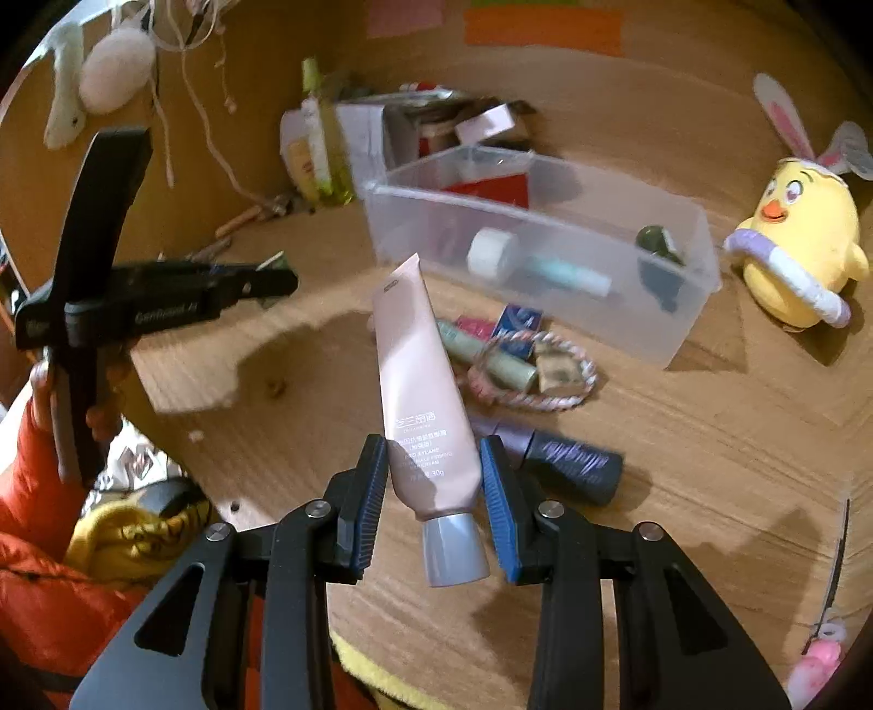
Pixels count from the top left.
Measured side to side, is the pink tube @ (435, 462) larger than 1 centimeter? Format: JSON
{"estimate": true}
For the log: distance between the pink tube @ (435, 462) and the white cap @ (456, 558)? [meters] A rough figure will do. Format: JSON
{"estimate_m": 0.03}
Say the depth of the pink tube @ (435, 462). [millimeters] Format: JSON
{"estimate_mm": 110}
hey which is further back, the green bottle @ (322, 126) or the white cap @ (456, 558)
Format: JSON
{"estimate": "green bottle"}
